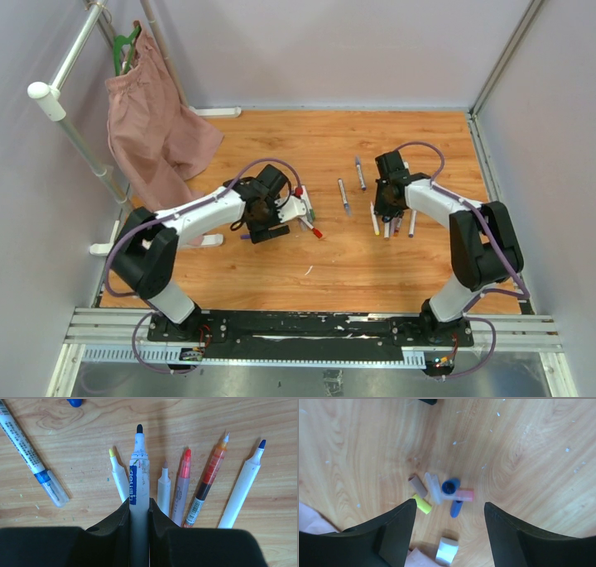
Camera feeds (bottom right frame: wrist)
> How far away does the blue cap at pixel (450,486) sit from the point where this was shot? I need it in centimeters.
18.2 cm
> Need depth of pixel (573,414) from the camera. I need it in centimeters.
11.7 cm
> Work out whether pixel (357,450) or pixel (403,554) is the more distant one.
pixel (357,450)
> What's the spatial distance between the blue cap at pixel (450,486) and pixel (403,554)? I need it in centimeters.
9.2 cm
> what is distance of pixel (444,498) to the camera
I need it in centimeters.
19.7 cm
> How far does pixel (357,450) sit from pixel (573,414)? I need it in centimeters.
22.3 cm
> How far into the scene is pixel (497,416), counting from the camera? I need it in centimeters.
13.0 cm
